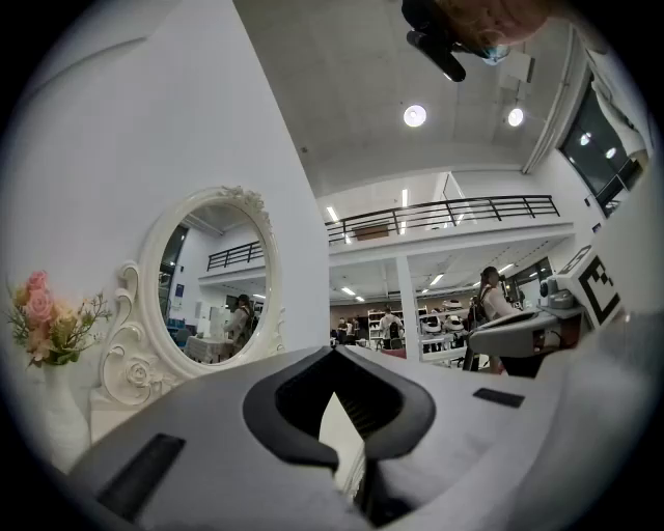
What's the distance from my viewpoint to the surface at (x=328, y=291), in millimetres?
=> 1449 mm
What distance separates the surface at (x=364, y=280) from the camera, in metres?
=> 4.61 m
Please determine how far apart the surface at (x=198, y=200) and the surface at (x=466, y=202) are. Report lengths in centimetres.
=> 464 cm
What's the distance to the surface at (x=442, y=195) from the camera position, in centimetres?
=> 418 cm
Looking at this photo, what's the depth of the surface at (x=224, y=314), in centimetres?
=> 48 cm
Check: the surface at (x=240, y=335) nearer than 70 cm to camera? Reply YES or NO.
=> YES
